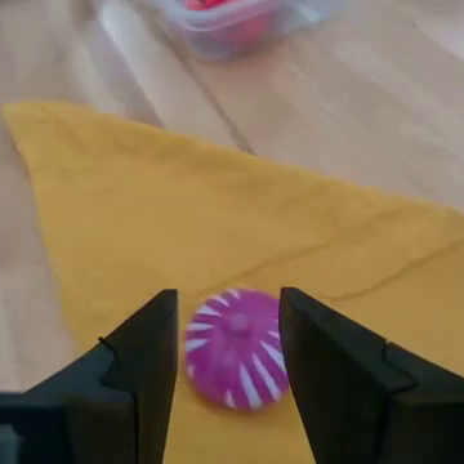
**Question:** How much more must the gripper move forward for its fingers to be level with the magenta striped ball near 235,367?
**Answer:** Close to 4.8 centimeters.

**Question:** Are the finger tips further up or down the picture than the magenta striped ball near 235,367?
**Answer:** The finger tips are further up in the picture.

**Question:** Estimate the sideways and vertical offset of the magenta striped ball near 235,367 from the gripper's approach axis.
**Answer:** Shift 0.9 centimeters to the right and 5.8 centimeters down.

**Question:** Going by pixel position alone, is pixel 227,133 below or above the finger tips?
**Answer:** In the image, pixel 227,133 is above the finger tips.

